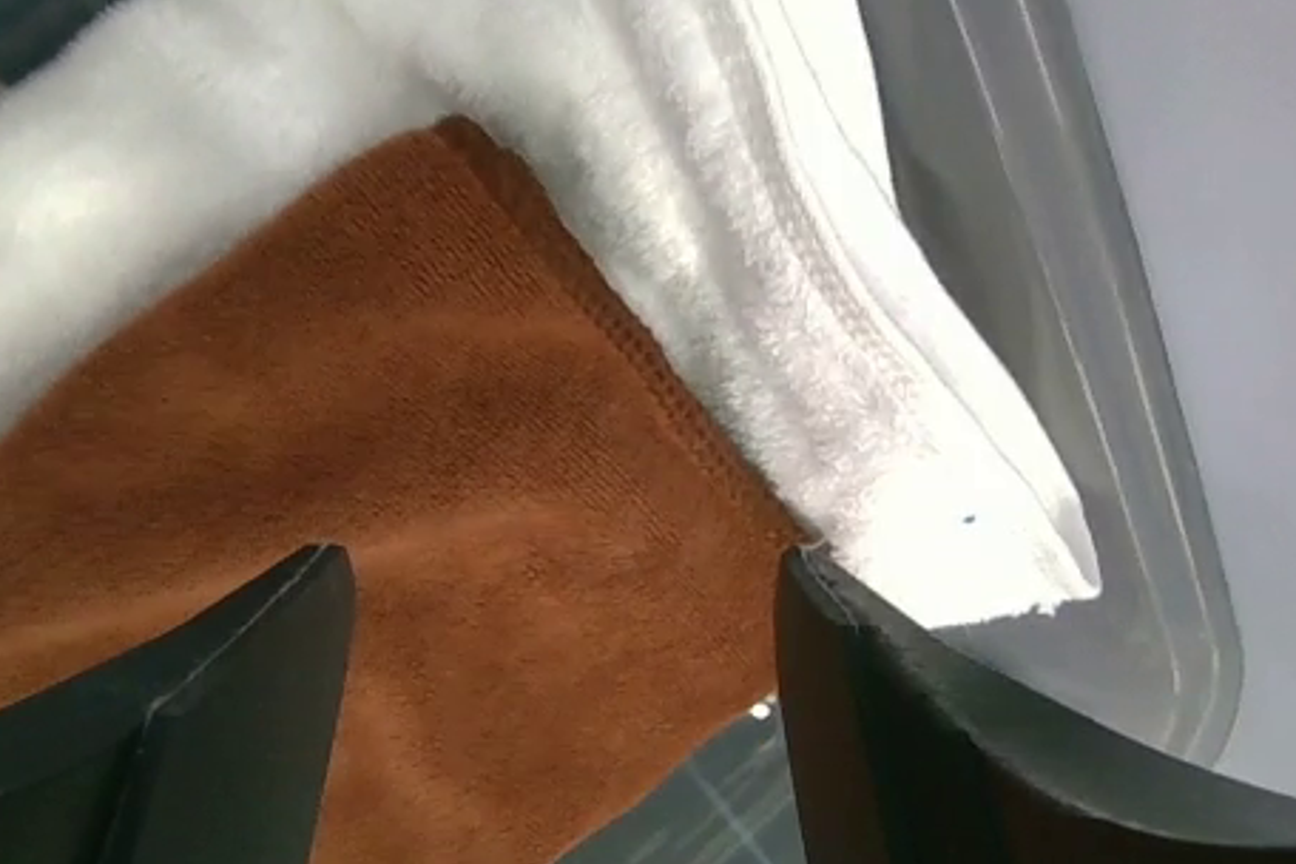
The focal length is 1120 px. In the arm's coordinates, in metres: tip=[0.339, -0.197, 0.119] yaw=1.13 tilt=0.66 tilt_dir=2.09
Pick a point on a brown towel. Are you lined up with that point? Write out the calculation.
Brown towel: at (410, 379)
Spot straight below the gripper: (419, 432)
Gap right in the picture ≈ -0.001 m
Gap up in the picture ≈ 0.009 m
Picture right, in the arm's axes = (cos(yaw), sin(yaw)) = (cos(1.13), sin(1.13)) = (0.427, 0.904)
Picture up, in the arm's axes = (-sin(yaw), cos(yaw)) = (-0.904, 0.427)
Move = gap right * picture right + gap up * picture up = -0.001 * (0.427, 0.904) + 0.009 * (-0.904, 0.427) = (-0.009, 0.003) m
Target = tip + move = (0.339, -0.197) + (-0.009, 0.003) = (0.330, -0.194) m
Length of the move = sqrt((-0.009)^2 + 0.003^2) = 0.009 m
Lined up (within 0.02 m)? 0.009 < 0.02, so yes
